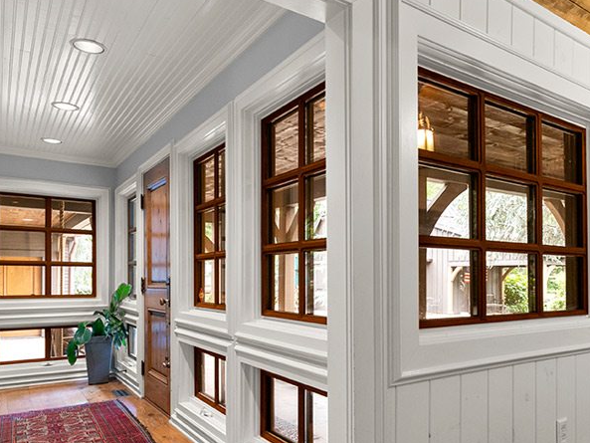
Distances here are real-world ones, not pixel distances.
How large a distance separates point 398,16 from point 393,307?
40.8 inches

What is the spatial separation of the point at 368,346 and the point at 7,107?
3.77 meters

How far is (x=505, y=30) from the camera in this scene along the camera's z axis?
2.17m

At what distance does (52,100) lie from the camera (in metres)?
4.16

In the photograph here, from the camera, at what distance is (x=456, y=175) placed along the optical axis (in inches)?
86.1

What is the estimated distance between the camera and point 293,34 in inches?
97.4

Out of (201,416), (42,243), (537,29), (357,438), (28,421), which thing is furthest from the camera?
(42,243)

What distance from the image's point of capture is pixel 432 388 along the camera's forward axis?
183 centimetres

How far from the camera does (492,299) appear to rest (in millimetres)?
2214

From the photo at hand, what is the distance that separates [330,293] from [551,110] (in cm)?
159

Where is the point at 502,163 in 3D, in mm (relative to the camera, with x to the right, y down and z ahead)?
(1001, -278, 2336)

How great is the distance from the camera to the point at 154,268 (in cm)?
443

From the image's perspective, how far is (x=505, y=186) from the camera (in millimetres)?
2329

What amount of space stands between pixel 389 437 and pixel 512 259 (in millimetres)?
1110

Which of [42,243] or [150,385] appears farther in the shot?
[42,243]

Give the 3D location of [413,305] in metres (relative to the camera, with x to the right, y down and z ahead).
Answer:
(0.44, 0.31, 1.81)

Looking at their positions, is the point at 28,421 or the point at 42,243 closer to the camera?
the point at 28,421

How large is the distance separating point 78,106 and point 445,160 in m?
3.13

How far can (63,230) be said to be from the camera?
6.01 m

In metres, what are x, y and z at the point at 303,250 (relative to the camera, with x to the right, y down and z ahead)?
(0.05, 0.14, 2.46)

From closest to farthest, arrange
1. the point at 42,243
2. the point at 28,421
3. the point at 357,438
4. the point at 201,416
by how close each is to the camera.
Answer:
the point at 357,438
the point at 201,416
the point at 28,421
the point at 42,243

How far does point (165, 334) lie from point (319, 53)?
107 inches
